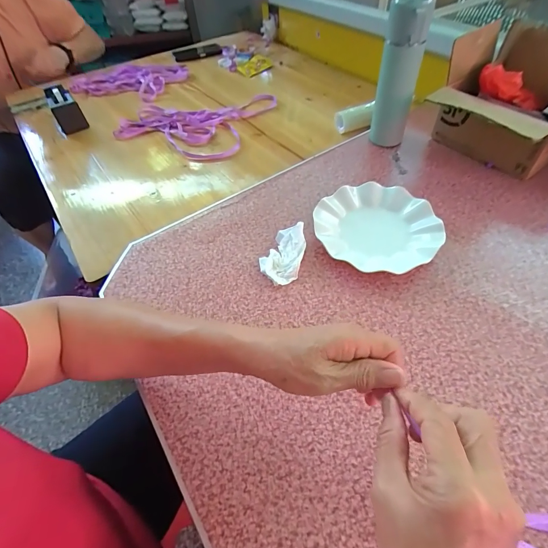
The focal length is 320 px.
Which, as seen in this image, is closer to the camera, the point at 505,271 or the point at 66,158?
the point at 505,271

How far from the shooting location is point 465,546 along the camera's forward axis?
0.587 feet

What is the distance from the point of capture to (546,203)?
1.675ft

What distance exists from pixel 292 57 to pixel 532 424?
43.62 inches

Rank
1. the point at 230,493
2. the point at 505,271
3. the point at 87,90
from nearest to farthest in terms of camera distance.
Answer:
the point at 230,493
the point at 505,271
the point at 87,90

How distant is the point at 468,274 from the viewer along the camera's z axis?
17.43 inches

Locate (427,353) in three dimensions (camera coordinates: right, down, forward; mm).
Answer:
(182, 92, 384)

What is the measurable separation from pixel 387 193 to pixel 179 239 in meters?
0.350

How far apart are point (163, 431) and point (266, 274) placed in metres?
0.222

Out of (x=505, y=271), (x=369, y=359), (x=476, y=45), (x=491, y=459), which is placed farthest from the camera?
(x=476, y=45)

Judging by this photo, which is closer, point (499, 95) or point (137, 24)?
point (499, 95)

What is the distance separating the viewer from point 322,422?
0.350 metres

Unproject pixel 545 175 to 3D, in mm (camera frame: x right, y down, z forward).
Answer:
(474, -173, 542)

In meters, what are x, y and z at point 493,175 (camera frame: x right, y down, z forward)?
(0.390, -0.177, 0.555)

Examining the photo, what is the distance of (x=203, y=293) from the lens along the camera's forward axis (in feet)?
1.503

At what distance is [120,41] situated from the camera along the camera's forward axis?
82.74 inches

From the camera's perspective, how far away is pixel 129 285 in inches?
18.80

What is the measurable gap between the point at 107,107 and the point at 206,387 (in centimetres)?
87.7

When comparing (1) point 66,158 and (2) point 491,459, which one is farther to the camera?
(1) point 66,158

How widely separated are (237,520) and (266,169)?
0.609m

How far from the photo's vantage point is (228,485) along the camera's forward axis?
32.3cm

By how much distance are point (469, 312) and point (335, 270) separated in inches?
7.02

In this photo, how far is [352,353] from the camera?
0.266 metres
